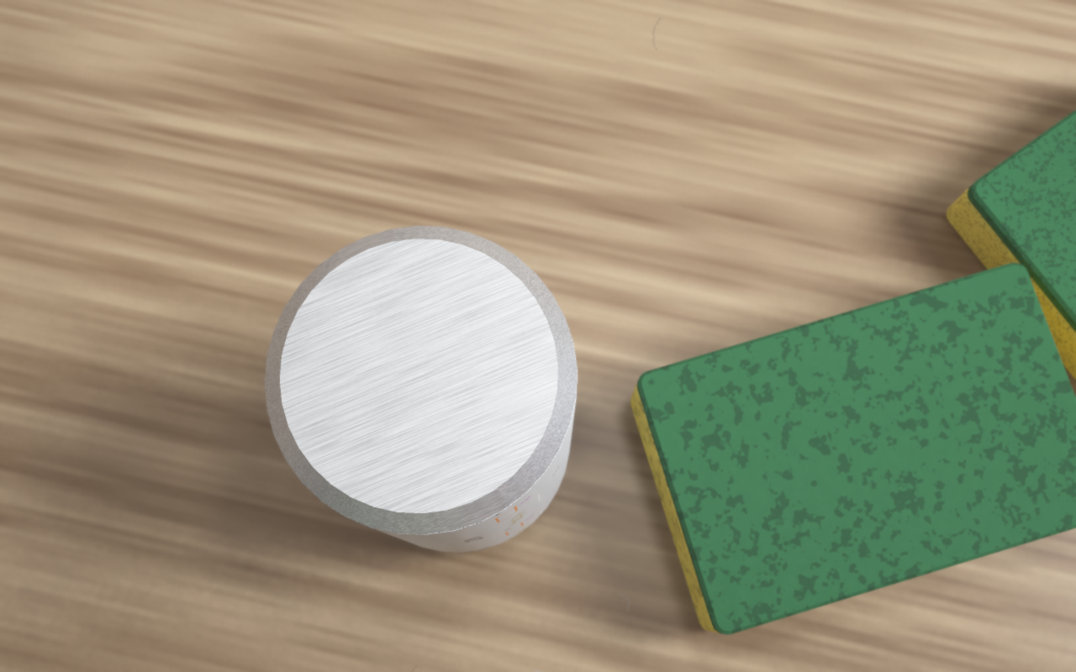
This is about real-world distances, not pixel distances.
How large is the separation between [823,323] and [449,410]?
13.3 cm

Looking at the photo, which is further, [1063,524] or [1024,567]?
[1024,567]

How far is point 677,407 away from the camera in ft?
1.173

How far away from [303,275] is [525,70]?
9.5cm

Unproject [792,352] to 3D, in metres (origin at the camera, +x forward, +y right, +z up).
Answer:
(0.360, 0.070, -0.004)

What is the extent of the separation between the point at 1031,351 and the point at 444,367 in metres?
0.176

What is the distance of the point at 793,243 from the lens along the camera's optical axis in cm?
40.5

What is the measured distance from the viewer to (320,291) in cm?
27.8

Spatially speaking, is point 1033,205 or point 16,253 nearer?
point 1033,205

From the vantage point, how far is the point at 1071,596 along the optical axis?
38.3cm

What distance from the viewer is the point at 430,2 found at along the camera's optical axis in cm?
42.1

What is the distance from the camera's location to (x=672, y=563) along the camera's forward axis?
1.267 ft

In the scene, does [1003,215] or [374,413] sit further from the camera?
[1003,215]

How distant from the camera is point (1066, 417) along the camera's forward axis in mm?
356

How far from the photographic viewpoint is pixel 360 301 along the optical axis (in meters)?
0.277

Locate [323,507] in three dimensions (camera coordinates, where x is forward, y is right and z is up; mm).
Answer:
(390, -64, -51)

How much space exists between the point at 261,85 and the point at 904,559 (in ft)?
0.789
